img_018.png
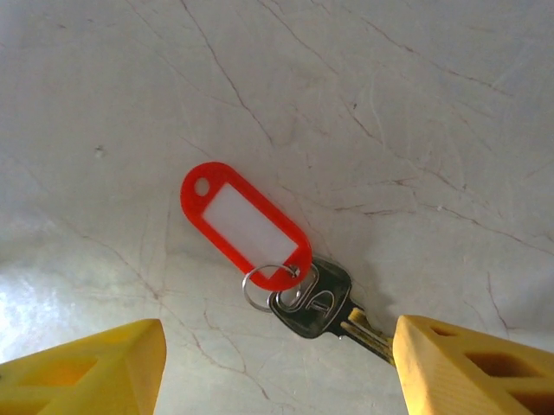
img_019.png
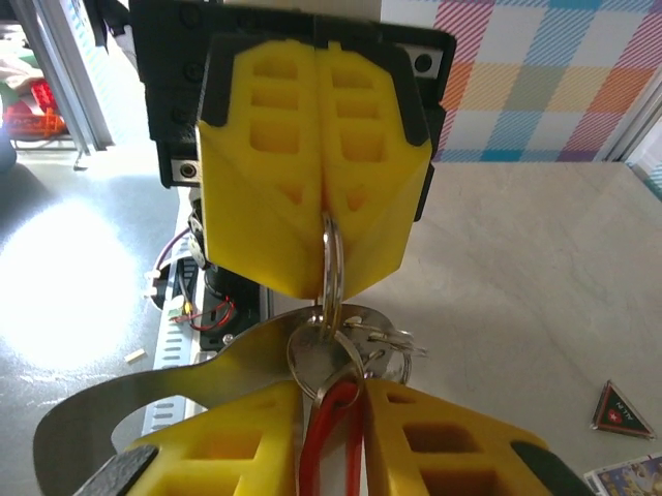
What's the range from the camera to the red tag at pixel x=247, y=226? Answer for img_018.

107 millimetres

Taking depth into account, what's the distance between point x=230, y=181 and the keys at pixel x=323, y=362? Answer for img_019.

44 millimetres

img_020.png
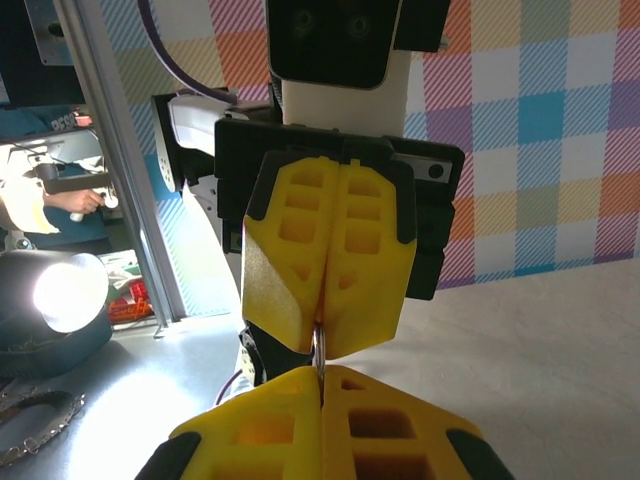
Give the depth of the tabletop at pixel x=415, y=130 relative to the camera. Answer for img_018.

92 millimetres

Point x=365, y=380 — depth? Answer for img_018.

104 millimetres

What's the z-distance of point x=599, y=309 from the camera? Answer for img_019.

555 millimetres

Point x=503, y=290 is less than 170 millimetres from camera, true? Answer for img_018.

yep

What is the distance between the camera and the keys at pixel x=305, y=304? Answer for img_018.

105 millimetres

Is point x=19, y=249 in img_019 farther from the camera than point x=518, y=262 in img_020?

nope

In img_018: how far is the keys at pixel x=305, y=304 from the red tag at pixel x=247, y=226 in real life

30 millimetres

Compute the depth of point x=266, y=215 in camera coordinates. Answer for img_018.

105 millimetres

